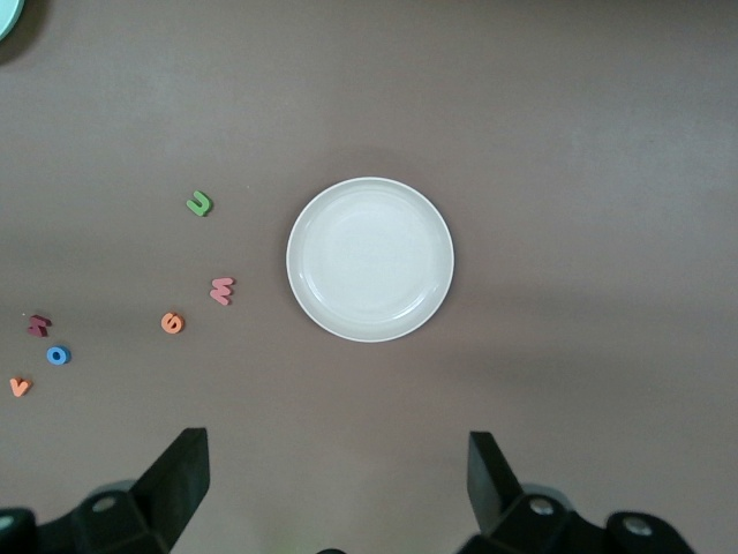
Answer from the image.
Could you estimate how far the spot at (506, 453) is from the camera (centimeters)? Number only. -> 60.2
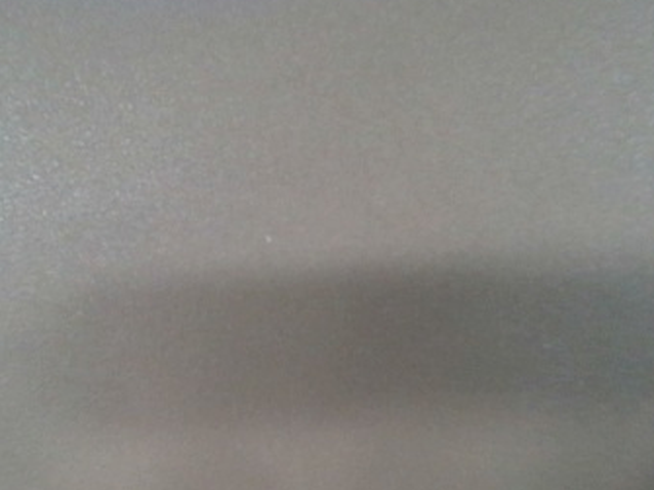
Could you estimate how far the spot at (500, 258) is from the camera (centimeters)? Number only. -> 15.6
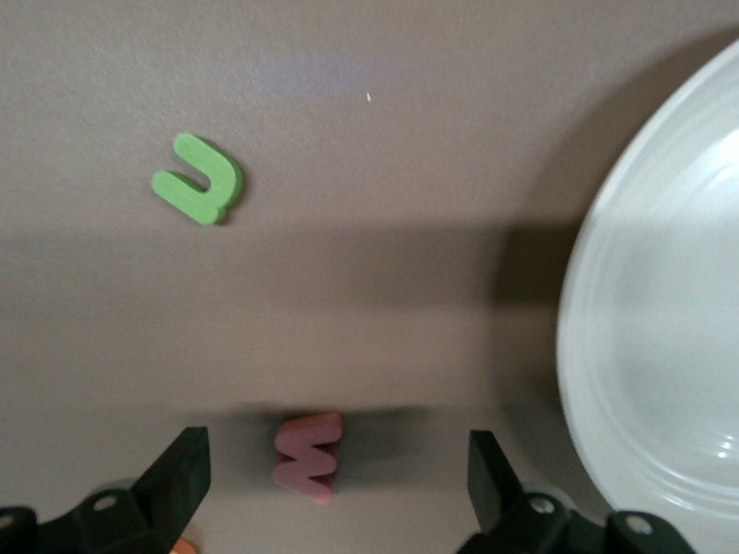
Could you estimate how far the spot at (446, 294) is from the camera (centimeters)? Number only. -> 16.0
